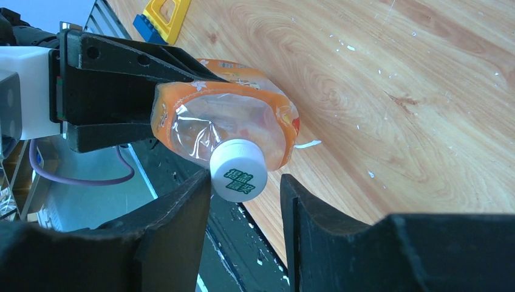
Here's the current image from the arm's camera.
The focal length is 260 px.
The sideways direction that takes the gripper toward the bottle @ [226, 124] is left.
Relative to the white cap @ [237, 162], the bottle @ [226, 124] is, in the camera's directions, 8 millimetres to the left, 21 millimetres up and 27 millimetres forward.
